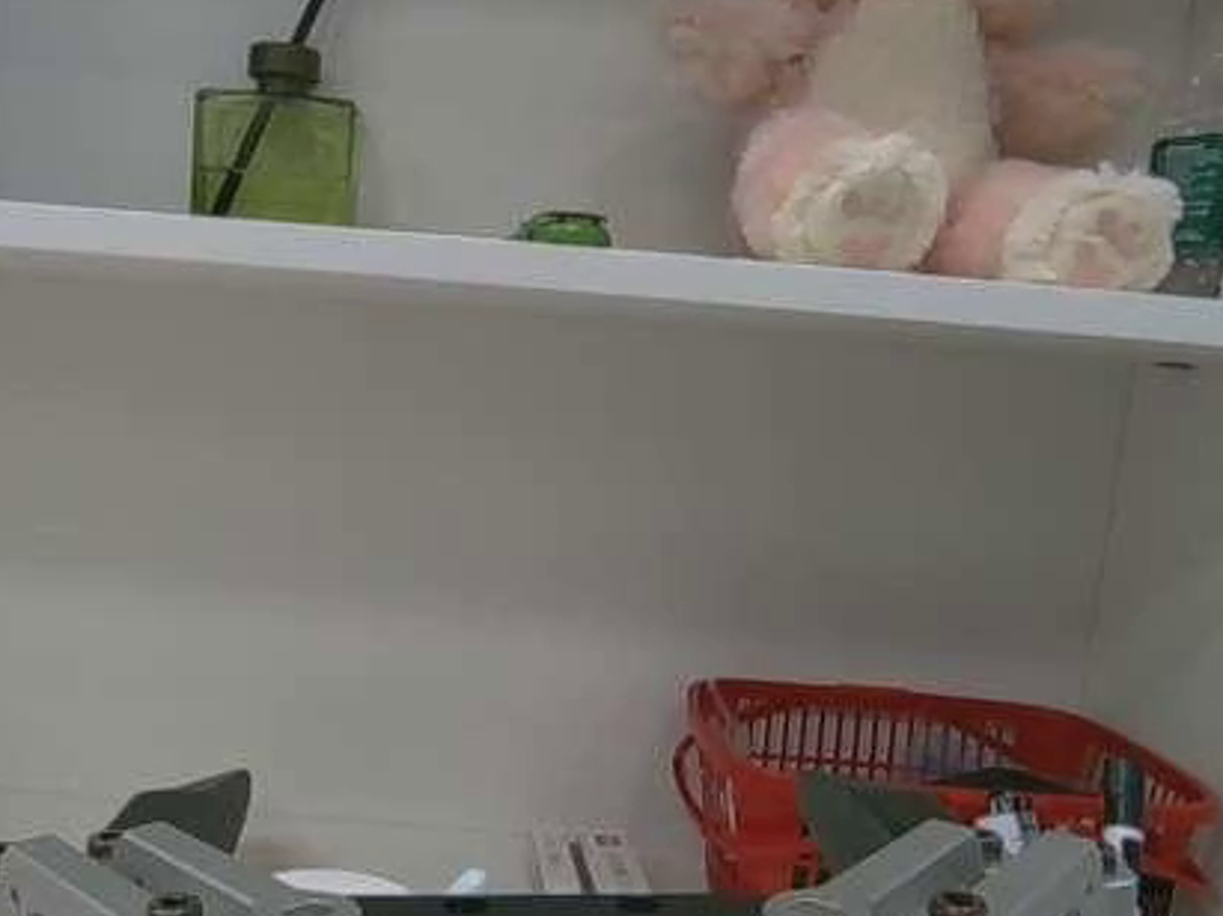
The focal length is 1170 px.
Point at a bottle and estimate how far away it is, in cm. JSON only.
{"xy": [278, 144], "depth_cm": 64.7}
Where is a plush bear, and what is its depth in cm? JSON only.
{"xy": [855, 19], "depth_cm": 57.6}
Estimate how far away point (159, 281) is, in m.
0.62
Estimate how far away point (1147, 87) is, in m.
0.57
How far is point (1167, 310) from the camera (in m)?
0.46
